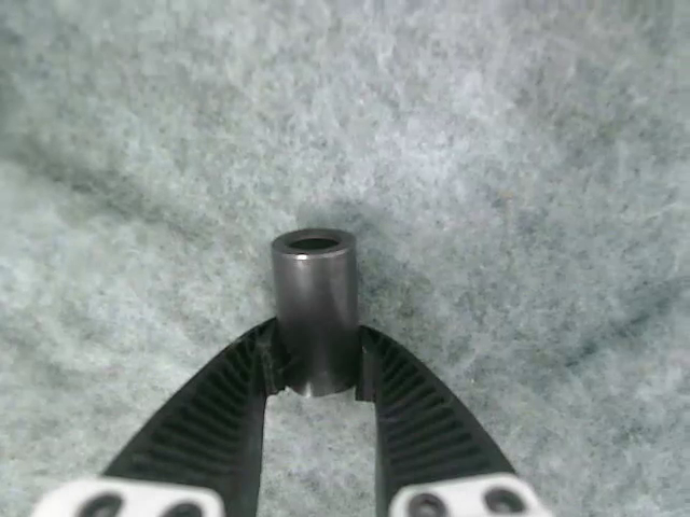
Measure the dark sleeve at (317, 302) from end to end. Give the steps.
True size ≈ 3.8 cm
Endpoints: (312, 229), (324, 394)
Size in the image = √((324 - 312)² + (394 - 229)²) = 165 px
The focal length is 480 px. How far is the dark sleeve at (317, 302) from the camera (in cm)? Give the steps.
Distance = focal length × true size / size in the image = 480 × 3.8 / 165 = 11.1 cm
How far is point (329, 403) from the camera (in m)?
0.127
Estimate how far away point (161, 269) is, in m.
0.115
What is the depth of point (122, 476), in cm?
7.4
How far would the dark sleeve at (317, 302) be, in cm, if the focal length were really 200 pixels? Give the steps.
Distance = focal length × true size / size in the image = 200 × 3.8 / 165 = 4.6 cm
